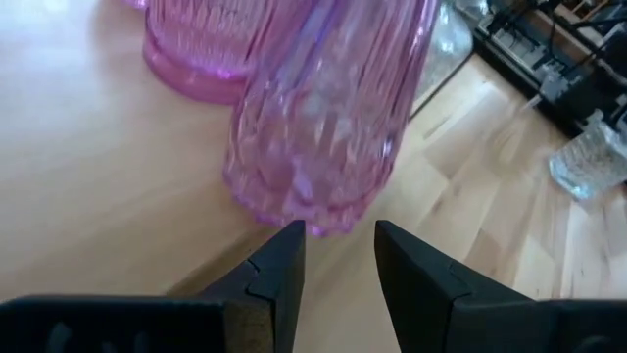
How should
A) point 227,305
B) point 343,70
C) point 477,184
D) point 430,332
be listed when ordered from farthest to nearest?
point 477,184 → point 343,70 → point 430,332 → point 227,305

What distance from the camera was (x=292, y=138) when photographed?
0.103 meters

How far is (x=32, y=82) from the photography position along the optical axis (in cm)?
12.5

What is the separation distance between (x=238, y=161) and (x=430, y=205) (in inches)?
7.81

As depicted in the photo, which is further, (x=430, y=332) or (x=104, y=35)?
(x=104, y=35)

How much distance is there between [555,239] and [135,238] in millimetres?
377

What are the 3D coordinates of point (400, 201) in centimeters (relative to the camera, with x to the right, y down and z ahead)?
(6.7, 1.7, 25.0)

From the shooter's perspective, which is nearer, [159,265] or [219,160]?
[159,265]

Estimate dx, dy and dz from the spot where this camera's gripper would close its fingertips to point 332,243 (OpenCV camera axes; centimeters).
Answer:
(0.1, 2.1, 8.9)

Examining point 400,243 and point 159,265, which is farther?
point 159,265

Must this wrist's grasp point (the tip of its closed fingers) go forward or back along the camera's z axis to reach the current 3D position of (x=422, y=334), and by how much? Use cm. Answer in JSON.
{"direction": "back", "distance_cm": 3.8}

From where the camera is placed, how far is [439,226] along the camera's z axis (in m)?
0.255

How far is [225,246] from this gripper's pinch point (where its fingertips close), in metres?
0.048

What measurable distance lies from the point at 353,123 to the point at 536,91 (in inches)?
22.98

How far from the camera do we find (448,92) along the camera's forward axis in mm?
414

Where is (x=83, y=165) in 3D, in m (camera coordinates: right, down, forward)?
(-0.085, -0.005, 0.116)

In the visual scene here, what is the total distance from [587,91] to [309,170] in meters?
0.602

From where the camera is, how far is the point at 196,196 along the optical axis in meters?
0.129

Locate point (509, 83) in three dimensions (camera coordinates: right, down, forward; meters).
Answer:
(0.343, -0.168, 0.555)

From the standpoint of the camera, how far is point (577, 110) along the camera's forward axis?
0.513 meters

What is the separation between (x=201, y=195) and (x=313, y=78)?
68 millimetres

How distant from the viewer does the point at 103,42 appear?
5.96 inches

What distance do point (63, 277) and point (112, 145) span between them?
5.2 cm

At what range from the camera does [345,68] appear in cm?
9.6

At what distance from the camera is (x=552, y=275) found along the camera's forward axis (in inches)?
11.20

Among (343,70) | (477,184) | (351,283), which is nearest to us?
(343,70)

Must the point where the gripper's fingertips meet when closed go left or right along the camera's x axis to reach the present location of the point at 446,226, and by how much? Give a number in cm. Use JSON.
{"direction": "right", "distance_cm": 9.7}
